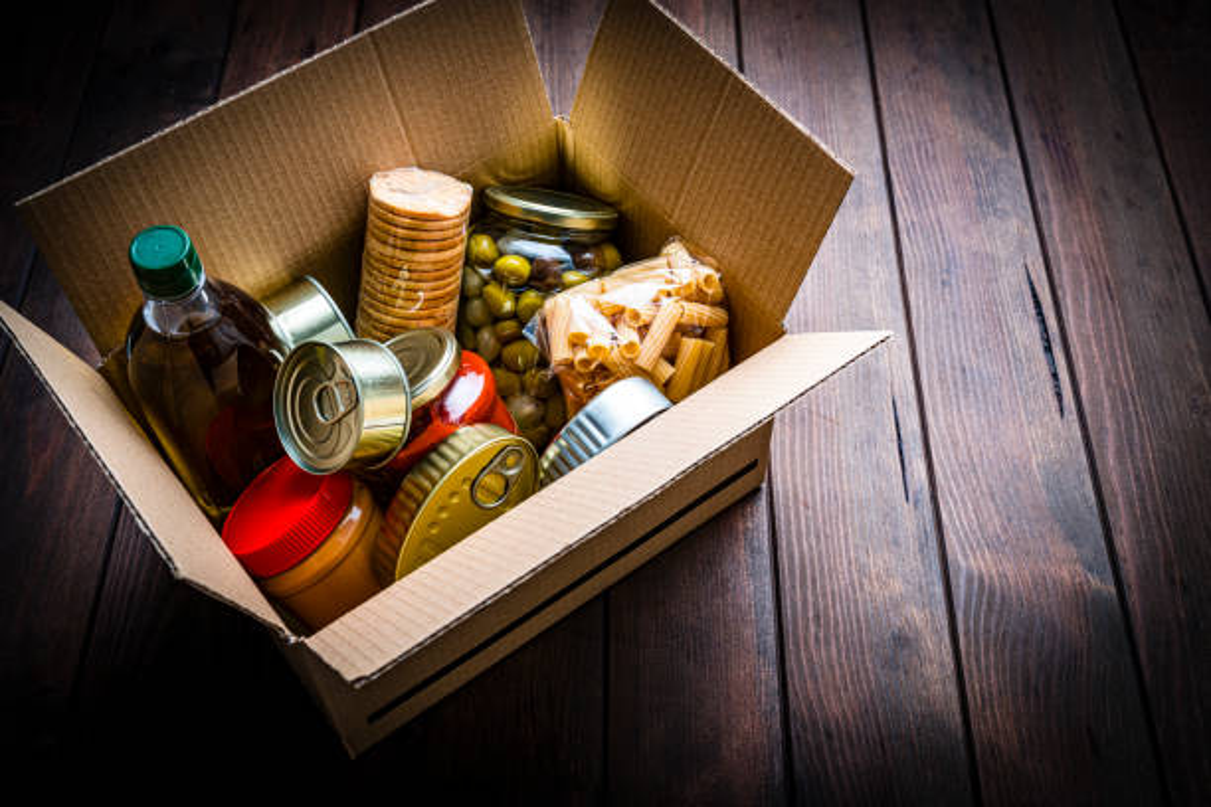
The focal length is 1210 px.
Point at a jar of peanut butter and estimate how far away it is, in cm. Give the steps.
Position in the image: (307, 540)
Endpoints: (258, 477), (357, 604)
Size in pixels = √((357 − 258)² + (604 − 477)²) = 161 px
Real size ≈ 9.3 cm
Depth = focal length × real size ÷ size in pixels = 1210 × 9.3 ÷ 161 = 69.9 cm
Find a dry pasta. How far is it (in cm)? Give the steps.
Position in the image: (640, 327)
Endpoints: (547, 353), (725, 303)
Size in pixels = √((725 − 547)² + (353 − 303)²) = 185 px
Real size ≈ 12.1 cm
Depth = focal length × real size ÷ size in pixels = 1210 × 12.1 ÷ 185 = 79.1 cm
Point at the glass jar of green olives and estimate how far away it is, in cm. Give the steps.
Position in the image: (521, 285)
Endpoints: (521, 432), (545, 188)
Size in pixels = √((545 − 521)² + (432 − 188)²) = 245 px
Real size ≈ 17.1 cm
Depth = focal length × real size ÷ size in pixels = 1210 × 17.1 ÷ 245 = 84.5 cm
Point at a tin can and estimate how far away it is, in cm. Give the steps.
Position in the image: (454, 497)
Endpoints: (374, 564), (523, 438)
Size in pixels = √((523 − 374)² + (564 − 438)²) = 195 px
Real size ≈ 11.2 cm
Depth = focal length × real size ÷ size in pixels = 1210 × 11.2 ÷ 195 = 69.5 cm
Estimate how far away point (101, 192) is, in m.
0.707
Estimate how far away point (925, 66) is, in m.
1.081
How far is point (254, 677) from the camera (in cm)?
80.4
